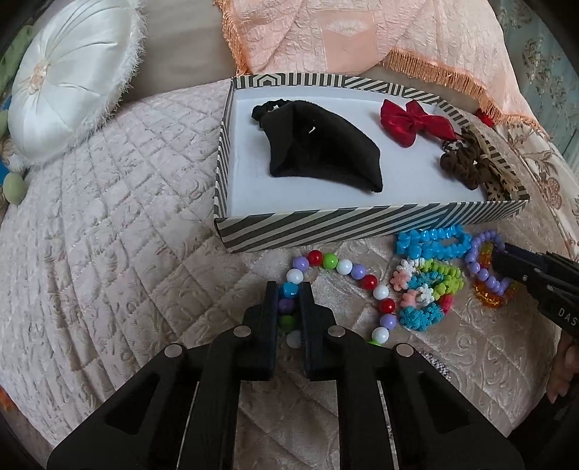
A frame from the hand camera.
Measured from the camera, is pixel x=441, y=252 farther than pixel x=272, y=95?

No

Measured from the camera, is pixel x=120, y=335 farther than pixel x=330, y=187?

No

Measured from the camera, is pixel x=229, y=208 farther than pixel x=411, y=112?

No

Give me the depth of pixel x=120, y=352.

9.4cm

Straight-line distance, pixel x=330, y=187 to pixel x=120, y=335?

18.1cm

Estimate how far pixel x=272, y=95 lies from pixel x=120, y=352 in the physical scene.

30.6cm

